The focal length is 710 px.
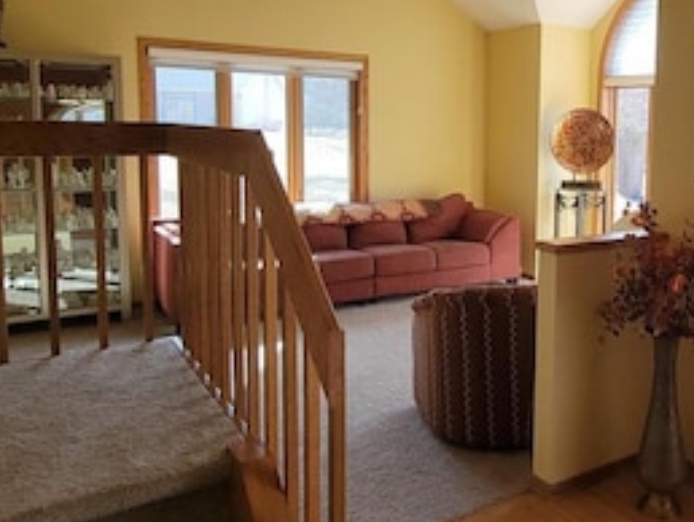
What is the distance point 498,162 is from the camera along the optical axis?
6692 mm

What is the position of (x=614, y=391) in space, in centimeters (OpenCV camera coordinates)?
(111, 53, 280)

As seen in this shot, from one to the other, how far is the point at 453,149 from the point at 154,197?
8.71 feet

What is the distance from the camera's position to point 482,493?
2865 millimetres

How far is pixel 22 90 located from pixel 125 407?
342cm

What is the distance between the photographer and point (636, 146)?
586 centimetres

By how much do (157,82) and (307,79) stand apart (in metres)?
1.17

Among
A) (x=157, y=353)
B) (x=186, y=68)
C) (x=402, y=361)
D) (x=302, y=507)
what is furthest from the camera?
(x=186, y=68)

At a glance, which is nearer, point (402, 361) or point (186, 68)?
point (402, 361)

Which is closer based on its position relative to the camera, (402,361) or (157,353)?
(157,353)

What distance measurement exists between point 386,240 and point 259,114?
1481mm

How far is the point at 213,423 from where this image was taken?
2.30 metres

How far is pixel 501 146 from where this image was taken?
6.62 meters

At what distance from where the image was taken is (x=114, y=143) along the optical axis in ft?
9.03

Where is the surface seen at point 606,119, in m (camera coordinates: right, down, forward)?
(2.25, -1.22, 5.72)

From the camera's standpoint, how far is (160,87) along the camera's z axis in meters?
5.78

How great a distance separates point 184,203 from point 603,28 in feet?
15.2

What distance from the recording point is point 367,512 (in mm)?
2827

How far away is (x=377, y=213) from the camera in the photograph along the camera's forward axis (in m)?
6.10

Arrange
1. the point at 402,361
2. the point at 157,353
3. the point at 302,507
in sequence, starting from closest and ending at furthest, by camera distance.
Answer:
the point at 302,507 → the point at 157,353 → the point at 402,361

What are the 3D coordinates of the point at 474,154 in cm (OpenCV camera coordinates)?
(129, -106, 687)

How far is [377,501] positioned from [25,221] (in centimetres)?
344
